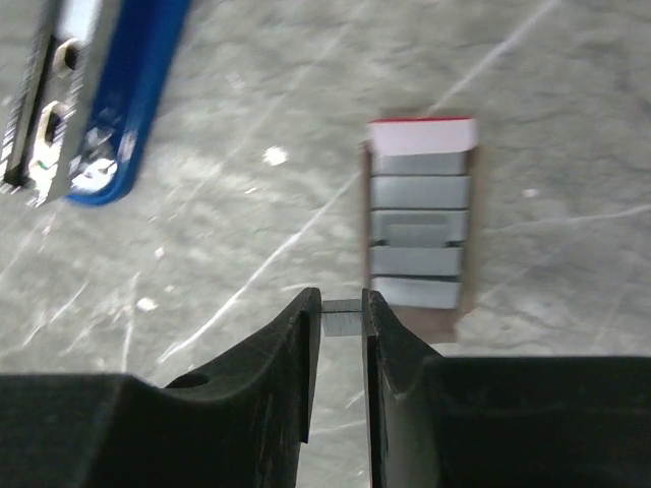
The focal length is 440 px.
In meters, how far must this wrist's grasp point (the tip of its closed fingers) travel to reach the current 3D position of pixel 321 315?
0.010

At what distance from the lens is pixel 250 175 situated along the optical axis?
17.5 cm

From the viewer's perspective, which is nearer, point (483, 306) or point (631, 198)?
point (631, 198)

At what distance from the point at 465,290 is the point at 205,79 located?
12.7 centimetres

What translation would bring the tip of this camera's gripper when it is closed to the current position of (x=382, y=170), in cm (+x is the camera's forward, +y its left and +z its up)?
(0.9, -1.6, 4.5)

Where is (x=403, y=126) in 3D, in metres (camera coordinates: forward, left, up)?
(0.144, -0.026, 0.039)

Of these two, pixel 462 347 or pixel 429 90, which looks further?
pixel 462 347

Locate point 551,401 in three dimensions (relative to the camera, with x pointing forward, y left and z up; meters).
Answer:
(0.031, -0.016, -0.011)

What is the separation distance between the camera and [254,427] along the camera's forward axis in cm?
6.2

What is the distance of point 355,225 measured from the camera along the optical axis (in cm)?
17.7

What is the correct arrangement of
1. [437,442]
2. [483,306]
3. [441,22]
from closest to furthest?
[437,442], [441,22], [483,306]

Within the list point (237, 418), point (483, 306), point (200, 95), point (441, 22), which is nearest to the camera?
point (237, 418)

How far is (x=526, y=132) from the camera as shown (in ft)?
0.503

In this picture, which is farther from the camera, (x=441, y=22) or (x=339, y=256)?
(x=339, y=256)

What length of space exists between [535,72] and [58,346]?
243mm

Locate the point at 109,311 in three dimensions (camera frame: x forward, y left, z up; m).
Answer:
(0.212, 0.100, -0.031)

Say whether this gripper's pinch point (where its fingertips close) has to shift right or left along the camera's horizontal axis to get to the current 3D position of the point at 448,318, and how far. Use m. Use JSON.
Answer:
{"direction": "right", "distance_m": 0.046}

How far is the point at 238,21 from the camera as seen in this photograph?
15.2 cm

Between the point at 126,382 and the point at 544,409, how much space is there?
0.032 m

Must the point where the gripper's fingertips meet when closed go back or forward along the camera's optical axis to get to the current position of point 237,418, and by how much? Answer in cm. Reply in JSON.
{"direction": "back", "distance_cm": 9.5}

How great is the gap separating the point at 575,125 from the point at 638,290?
0.251ft

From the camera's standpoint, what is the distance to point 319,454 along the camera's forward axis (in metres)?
0.233

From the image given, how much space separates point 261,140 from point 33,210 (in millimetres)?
106

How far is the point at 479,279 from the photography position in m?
0.180

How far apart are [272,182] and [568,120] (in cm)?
11.1

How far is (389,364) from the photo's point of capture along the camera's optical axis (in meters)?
0.079

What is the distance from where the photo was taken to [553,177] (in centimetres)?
15.9
